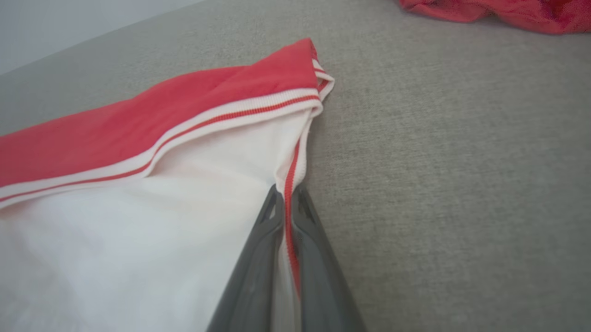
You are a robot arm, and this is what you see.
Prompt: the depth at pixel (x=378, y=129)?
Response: Seen from the camera, pixel (x=378, y=129) lies at a depth of 110 millimeters.

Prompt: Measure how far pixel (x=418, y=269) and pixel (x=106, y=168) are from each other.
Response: The distance separating pixel (x=418, y=269) and pixel (x=106, y=168) is roughly 165 millimeters.

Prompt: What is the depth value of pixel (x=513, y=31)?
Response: Seen from the camera, pixel (x=513, y=31) lies at a depth of 126 millimeters.

